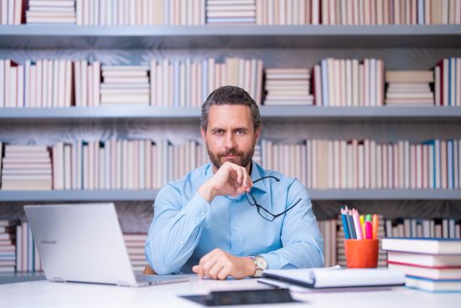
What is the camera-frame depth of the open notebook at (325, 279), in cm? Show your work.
Opposite edges: (263, 277), (404, 277)
Physical size across the view ≈ 35.4 cm
Apparent size = 404 − 263 = 141 px
Focal length ≈ 880 px
Distance = focal length × physical size ÷ apparent size = 880 × 35.4 ÷ 141 = 220.9 cm
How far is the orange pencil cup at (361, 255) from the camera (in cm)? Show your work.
Opposite edges: (344, 253), (378, 253)
Physical size across the view ≈ 9.6 cm
Apparent size = 378 − 344 = 34 px
Distance = focal length × physical size ÷ apparent size = 880 × 9.6 ÷ 34 = 248.5 cm
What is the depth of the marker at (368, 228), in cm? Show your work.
Opposite edges: (368, 220), (369, 239)
Physical size across the view ≈ 5.3 cm
Apparent size = √((369 − 368)² + (239 − 220)²) = 19 px
Distance = focal length × physical size ÷ apparent size = 880 × 5.3 ÷ 19 = 245.5 cm
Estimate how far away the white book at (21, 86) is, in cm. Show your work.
Opposite edges: (20, 64), (20, 107)
Physical size across the view ≈ 19.0 cm
Apparent size = 107 − 64 = 43 px
Distance = focal length × physical size ÷ apparent size = 880 × 19.0 ÷ 43 = 388.8 cm
